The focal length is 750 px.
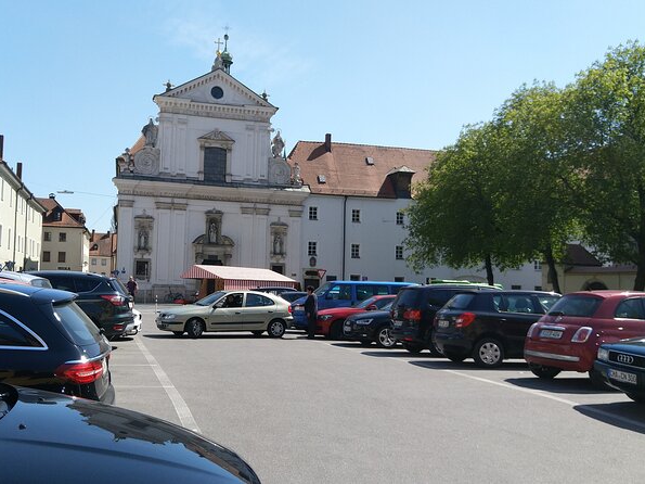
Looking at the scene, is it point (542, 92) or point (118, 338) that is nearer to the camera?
point (118, 338)

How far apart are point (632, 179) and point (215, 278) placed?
2609cm

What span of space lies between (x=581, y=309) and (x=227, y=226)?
54.7 meters

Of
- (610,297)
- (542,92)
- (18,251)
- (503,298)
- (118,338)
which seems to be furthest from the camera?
(18,251)

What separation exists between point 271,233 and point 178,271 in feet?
29.0

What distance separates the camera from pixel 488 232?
4880 cm

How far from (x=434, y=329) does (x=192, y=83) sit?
5202 centimetres

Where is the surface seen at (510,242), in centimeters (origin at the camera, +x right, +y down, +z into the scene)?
(1047, 3, 4205)

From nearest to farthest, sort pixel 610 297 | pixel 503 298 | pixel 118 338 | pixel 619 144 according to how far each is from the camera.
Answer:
pixel 610 297, pixel 503 298, pixel 118 338, pixel 619 144

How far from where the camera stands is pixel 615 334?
12524mm

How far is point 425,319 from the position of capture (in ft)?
61.4

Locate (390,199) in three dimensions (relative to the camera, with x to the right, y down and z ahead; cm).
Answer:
(647, -406, 7137)

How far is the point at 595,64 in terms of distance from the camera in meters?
40.6

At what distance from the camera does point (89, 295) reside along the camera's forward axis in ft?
63.2

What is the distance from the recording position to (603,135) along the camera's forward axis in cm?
3823

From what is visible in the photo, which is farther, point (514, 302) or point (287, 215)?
point (287, 215)

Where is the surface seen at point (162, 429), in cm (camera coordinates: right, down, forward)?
(-85, 99, 399)

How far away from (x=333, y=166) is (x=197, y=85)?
50.5ft

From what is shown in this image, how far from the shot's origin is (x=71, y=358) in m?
6.14

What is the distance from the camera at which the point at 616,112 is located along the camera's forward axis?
38.0 m

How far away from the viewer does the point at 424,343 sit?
60.9 ft

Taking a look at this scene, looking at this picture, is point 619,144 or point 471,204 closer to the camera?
point 619,144

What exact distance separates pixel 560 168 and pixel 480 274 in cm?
3410
